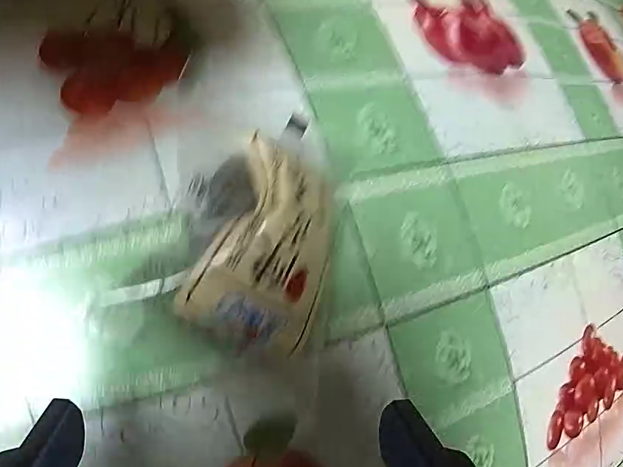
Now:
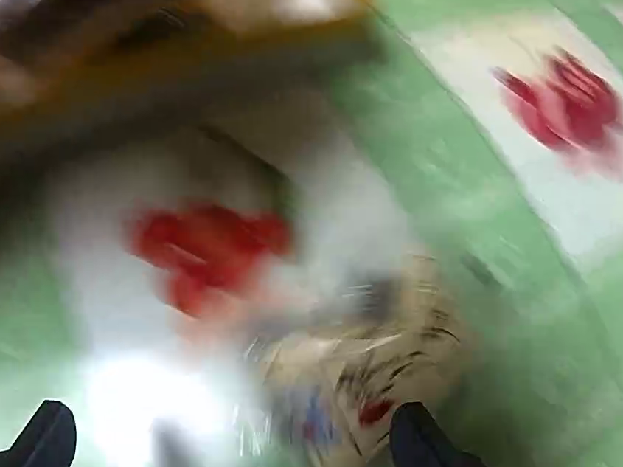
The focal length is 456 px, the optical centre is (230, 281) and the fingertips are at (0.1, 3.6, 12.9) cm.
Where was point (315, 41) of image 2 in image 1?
out of view
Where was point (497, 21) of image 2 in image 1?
out of view
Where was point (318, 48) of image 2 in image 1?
out of view
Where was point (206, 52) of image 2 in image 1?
out of view
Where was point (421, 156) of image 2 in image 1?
[322, 36]
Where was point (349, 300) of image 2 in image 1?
[233, 134]
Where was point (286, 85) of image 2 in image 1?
out of view
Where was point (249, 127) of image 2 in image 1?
out of view
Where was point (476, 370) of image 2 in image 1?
[342, 214]
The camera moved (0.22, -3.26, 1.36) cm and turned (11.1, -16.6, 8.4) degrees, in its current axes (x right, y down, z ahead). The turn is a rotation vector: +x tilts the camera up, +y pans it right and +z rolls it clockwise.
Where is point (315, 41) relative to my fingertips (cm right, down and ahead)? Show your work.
Match in image 1: out of view, so can't triangulate
Estimated depth: about 16.7 cm
Right of the camera: about 3.5 cm
Down from the camera: about -9.9 cm
From the fingertips = (right, down, depth) - fingertips = (3.5, -9.9, 16.7) - (0.1, 3.6, 12.9) = (3.4, -13.5, 3.8) cm
If I closed now, would that point be between the fingertips? no
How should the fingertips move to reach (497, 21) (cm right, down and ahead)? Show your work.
Match in image 1: out of view, so can't triangulate
Estimated depth: about 18.5 cm
Right of the camera: about 14.4 cm
Down from the camera: about -14.1 cm
From the fingertips = (right, down, depth) - fingertips = (14.4, -14.1, 18.5) - (0.1, 3.6, 12.9) = (14.3, -17.7, 5.6) cm
If I closed now, would that point be between the fingertips? no
